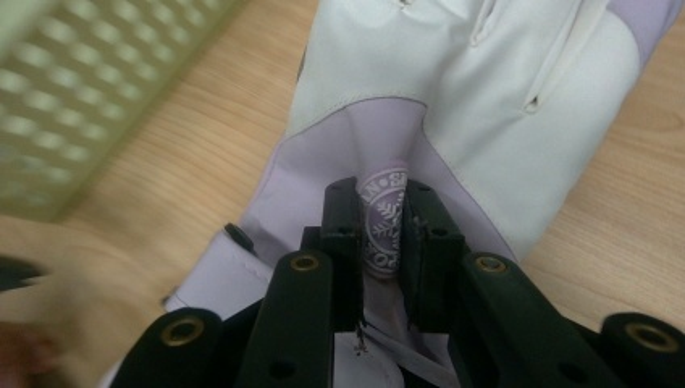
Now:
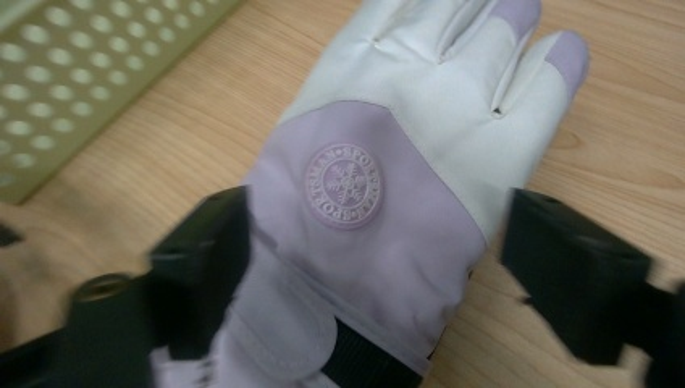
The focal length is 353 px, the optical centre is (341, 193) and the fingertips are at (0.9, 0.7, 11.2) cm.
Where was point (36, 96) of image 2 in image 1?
[62, 103]
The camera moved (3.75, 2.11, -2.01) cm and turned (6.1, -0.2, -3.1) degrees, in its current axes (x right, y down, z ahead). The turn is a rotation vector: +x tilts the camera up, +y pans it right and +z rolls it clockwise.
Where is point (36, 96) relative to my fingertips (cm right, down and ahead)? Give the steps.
Match in image 1: (62, 103)
Lens distortion: small
With the camera's turn undone = (62, 103) rotated by (-6.1, 0.2, 3.1) degrees = (75, 128)
Disparity in x = 75 - 36 = 39 px
Pixels from centre = 75 - 341 = -266 px
Depth = (focal length * move right - pixels from centre * move ahead) / disparity = (353 * 3.75 - (-266) * (-2.01)) / 39 = (1323.75 - 534.66) / 39 = 789.09 / 39 = 20.2 cm
Right of the camera: about -17.7 cm
Down from the camera: about -5.6 cm
From the fingertips = (right, down, depth) - fingertips = (-17.7, -5.6, 20.2) - (0.9, 0.7, 11.2) = (-18.6, -6.3, 9.0) cm
Between the fingers? no
